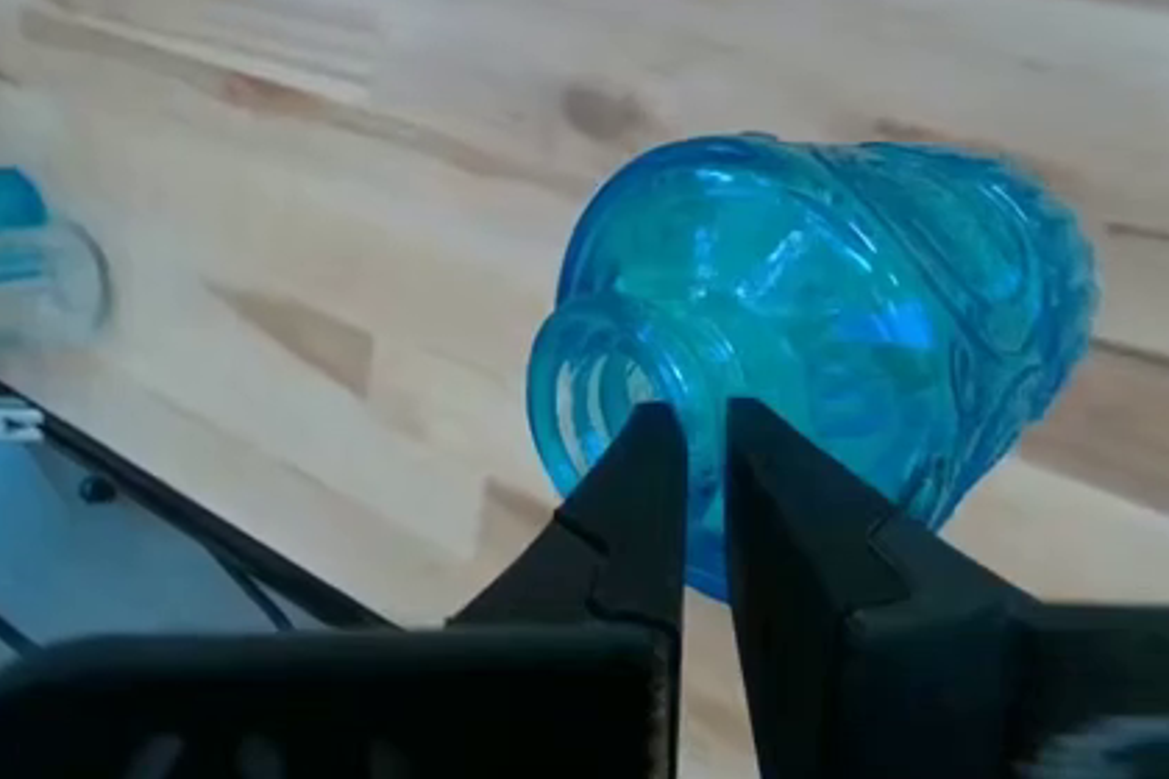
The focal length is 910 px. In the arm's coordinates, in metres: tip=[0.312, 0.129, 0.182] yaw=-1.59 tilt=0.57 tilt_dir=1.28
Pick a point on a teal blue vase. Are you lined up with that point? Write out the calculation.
Teal blue vase: pixel (839, 354)
Where the gripper would land: (763, 398)
Offset right in the picture ≈ 0.007 m
Offset up in the picture ≈ 0.005 m
Picture right, in the arm's axes = (cos(yaw), sin(yaw)) = (cos(-1.59), sin(-1.59)) = (-0.019, -1.000)
Picture up, in the arm's axes = (-sin(yaw), cos(yaw)) = (1.000, -0.019)
Move = offset right × picture right + offset up × picture up = 0.007 × (-0.019, -1.000) + 0.005 × (1.000, -0.019) = (0.005, -0.007) m
Goal = tip + move = (0.312, 0.129) + (0.005, -0.007) = (0.317, 0.122) m
Distance to move = √(0.005² + (-0.007)²) = 0.009 m
Lined up (within 0.02 m)? 0.009 < 0.02, so yes
